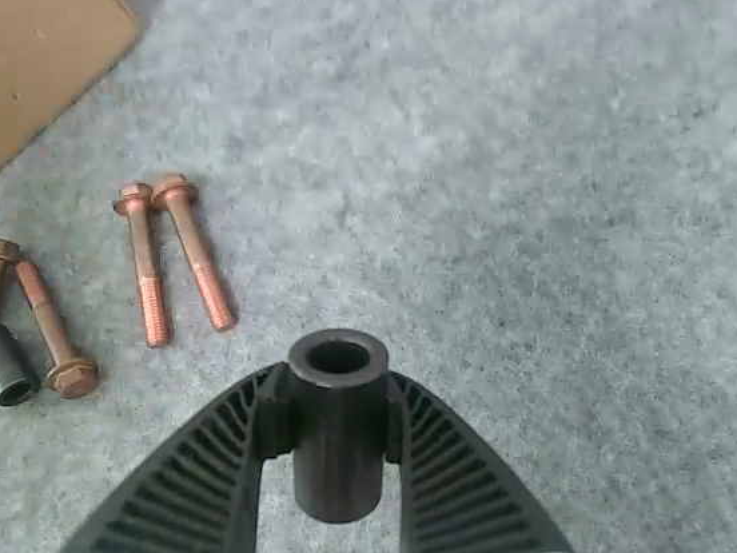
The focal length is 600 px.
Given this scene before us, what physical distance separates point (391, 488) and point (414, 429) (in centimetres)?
12.0

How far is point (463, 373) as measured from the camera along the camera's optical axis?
227mm

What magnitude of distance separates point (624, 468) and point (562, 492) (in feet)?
0.07

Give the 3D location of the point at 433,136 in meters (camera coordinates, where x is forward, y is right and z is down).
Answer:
(0.260, 0.028, -0.060)

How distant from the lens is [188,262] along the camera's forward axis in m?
0.26

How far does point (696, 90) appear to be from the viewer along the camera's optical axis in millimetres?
239

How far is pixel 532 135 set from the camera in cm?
25.0

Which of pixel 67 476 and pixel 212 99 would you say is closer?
pixel 67 476

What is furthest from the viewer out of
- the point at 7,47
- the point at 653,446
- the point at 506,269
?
the point at 7,47

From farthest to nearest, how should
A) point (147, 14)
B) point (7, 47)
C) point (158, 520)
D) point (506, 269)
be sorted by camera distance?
point (147, 14), point (7, 47), point (506, 269), point (158, 520)

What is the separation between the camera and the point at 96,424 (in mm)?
256

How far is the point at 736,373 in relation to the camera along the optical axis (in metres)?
0.21

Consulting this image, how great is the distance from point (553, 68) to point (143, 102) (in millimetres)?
197

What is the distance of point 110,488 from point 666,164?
10.08 inches

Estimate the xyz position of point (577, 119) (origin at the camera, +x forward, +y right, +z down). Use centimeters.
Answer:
(24.7, 8.5, -6.4)

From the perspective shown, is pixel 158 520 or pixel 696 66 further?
pixel 696 66

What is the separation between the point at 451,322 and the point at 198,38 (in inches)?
7.77

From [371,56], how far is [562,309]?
0.474 feet

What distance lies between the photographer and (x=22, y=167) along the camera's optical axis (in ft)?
1.02

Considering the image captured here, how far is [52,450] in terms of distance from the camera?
0.26 meters

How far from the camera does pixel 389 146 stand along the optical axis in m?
0.26

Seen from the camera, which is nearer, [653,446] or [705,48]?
[653,446]

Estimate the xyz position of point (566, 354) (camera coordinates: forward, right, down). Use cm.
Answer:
(22.1, 7.3, 2.9)
